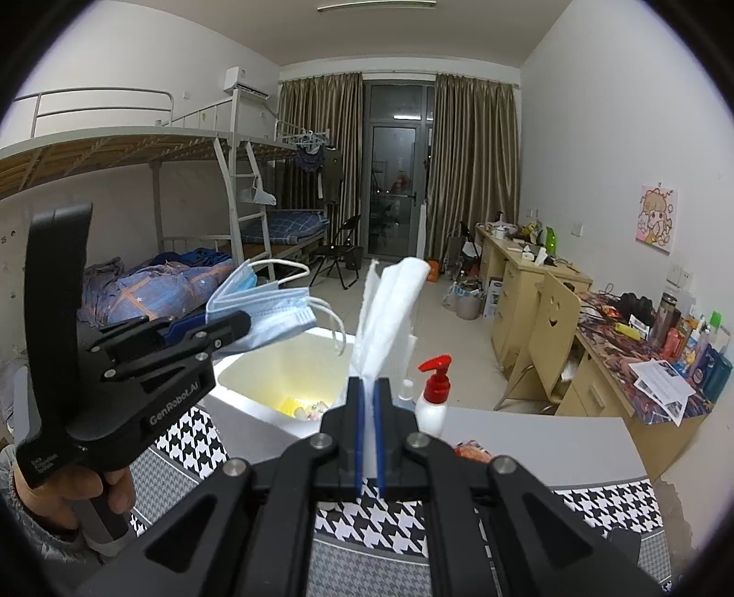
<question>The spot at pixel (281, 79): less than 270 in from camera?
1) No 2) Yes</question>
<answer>2) Yes</answer>
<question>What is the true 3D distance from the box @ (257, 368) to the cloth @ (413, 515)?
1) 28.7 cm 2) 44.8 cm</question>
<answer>1) 28.7 cm</answer>
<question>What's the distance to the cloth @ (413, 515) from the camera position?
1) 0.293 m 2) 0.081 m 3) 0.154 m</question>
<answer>1) 0.293 m</answer>
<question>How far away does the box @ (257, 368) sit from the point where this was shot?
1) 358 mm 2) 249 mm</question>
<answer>1) 358 mm</answer>
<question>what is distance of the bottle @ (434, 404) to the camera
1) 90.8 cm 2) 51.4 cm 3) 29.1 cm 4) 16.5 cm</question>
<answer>3) 29.1 cm</answer>
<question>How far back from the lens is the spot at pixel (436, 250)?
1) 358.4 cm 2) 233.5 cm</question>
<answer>1) 358.4 cm</answer>
